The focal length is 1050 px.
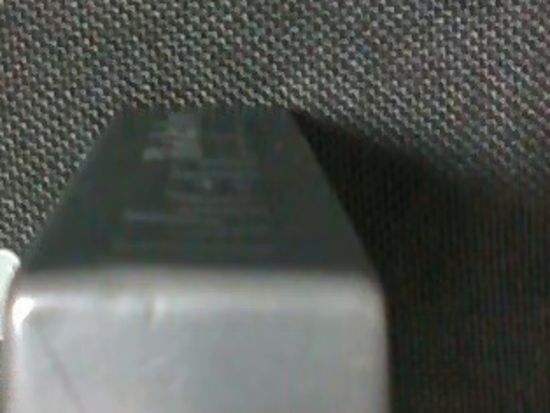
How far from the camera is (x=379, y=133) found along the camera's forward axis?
19.1 centimetres

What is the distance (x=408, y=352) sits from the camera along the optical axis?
7.87 inches

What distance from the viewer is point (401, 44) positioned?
0.617ft

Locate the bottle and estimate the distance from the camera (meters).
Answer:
(190, 359), 0.091 meters

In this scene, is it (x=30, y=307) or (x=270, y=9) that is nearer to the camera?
(x=30, y=307)

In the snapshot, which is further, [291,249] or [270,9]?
[270,9]

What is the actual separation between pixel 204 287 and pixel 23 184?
10.6 cm

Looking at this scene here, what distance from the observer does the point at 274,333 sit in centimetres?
9.1

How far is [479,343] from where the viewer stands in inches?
7.88

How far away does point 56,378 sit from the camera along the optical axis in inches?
3.57

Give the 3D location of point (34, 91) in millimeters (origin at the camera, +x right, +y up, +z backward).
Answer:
(-43, 21, -186)

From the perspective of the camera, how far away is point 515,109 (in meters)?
0.19

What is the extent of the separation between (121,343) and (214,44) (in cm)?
10.4

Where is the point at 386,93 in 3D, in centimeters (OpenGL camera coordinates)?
(2.0, 2.0, -19.0)

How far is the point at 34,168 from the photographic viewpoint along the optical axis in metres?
0.19

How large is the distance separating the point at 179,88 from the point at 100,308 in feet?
0.34

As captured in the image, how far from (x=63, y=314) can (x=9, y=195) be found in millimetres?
105
